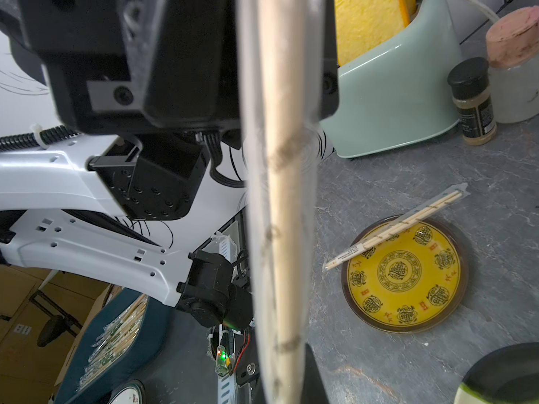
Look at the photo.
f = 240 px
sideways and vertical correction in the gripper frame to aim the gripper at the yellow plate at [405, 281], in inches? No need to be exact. 6 to the right / 5 down
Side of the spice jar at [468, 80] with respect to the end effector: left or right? right
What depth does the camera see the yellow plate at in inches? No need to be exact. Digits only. 12
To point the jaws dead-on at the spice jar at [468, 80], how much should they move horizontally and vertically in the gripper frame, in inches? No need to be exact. 8 to the right / 4 up
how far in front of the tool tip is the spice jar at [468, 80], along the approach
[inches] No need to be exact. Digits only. 10
